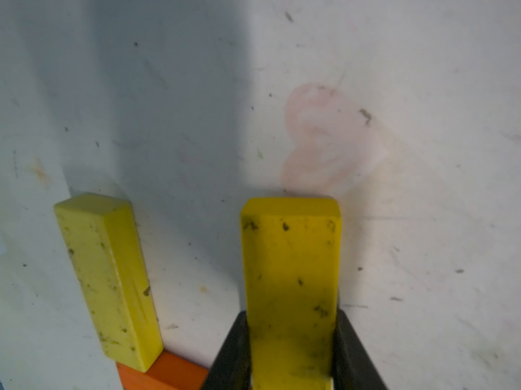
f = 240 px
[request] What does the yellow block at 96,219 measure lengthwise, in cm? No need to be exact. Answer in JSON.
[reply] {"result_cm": 9}
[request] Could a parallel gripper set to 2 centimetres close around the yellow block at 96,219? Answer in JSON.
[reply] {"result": false}
